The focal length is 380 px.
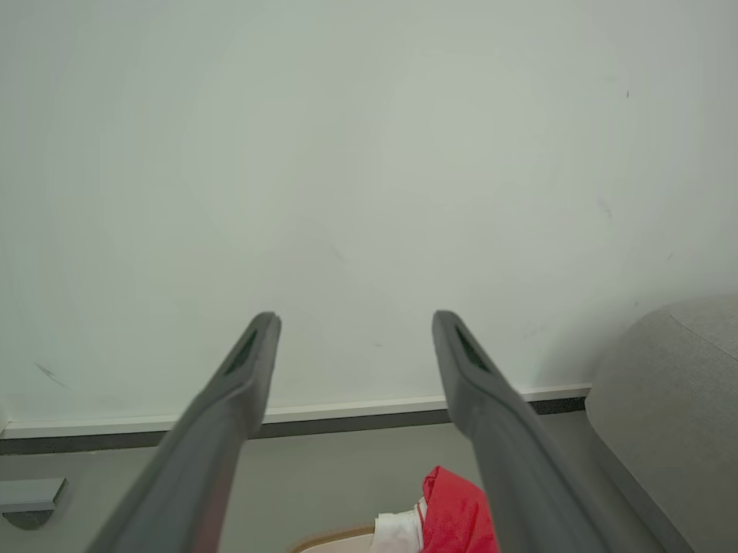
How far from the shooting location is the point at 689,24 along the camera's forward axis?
0.511 m

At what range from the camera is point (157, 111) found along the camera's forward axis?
0.442 m

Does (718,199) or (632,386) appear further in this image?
(718,199)

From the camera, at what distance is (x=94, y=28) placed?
397 millimetres

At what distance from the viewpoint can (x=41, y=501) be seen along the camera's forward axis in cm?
46.2

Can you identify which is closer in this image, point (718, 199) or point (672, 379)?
point (672, 379)

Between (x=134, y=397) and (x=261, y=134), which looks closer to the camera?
(x=261, y=134)

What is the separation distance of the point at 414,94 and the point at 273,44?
182 millimetres

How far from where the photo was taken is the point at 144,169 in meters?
0.464

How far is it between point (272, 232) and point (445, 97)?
29.2 centimetres

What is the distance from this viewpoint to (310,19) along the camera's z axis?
435mm

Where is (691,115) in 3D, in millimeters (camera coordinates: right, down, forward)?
(476, -238, 567)

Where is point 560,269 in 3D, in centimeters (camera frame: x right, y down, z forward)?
(31.9, -1.2, 64.3)

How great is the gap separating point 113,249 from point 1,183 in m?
0.151

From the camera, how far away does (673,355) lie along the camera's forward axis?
1.650 feet

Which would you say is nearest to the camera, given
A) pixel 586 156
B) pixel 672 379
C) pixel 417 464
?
pixel 672 379

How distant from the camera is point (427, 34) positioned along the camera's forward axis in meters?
0.464

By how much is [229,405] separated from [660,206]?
2.489 feet

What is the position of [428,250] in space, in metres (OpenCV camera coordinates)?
(0.091, -0.039, 0.586)

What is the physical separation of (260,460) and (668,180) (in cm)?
82.2

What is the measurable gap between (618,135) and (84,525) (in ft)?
3.231

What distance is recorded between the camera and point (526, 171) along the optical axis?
56.0 centimetres

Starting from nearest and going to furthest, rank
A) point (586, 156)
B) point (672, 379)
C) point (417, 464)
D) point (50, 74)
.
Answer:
point (50, 74) < point (672, 379) < point (586, 156) < point (417, 464)
